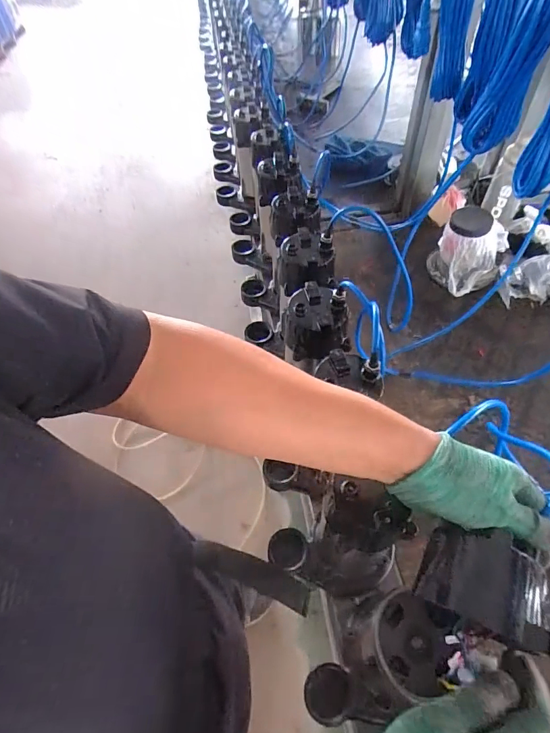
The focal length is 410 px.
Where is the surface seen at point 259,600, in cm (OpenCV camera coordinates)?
(-4.2, 68.4, 126.4)

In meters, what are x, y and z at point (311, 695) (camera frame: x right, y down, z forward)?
(0.043, 0.371, 0.489)

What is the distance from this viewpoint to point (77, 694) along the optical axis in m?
0.225

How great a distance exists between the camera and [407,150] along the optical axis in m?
0.978

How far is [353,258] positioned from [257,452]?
79.5 cm

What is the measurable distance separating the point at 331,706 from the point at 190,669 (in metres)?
0.249

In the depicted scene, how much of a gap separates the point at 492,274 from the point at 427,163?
336 mm

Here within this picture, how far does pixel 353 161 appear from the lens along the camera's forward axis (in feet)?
4.035

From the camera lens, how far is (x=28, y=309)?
0.854 ft

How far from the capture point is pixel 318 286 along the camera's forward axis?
1.934 ft

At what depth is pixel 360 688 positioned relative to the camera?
0.489 metres

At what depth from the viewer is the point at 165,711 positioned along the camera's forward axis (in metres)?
0.294

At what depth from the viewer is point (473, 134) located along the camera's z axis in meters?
0.647

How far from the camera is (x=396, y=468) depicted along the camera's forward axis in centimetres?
33.5

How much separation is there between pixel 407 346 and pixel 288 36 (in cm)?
193.9

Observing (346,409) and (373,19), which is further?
(373,19)

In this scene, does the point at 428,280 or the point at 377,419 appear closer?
the point at 377,419

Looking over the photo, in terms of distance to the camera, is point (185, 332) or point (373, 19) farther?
point (373, 19)

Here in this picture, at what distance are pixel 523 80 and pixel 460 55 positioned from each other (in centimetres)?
22.8

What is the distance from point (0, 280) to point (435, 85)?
0.893 metres

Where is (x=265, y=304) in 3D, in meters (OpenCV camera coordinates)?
(-0.019, -0.135, 0.879)

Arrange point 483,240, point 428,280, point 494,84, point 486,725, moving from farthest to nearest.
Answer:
point 428,280
point 483,240
point 494,84
point 486,725

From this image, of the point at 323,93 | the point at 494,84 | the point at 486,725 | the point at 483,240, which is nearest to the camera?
the point at 486,725
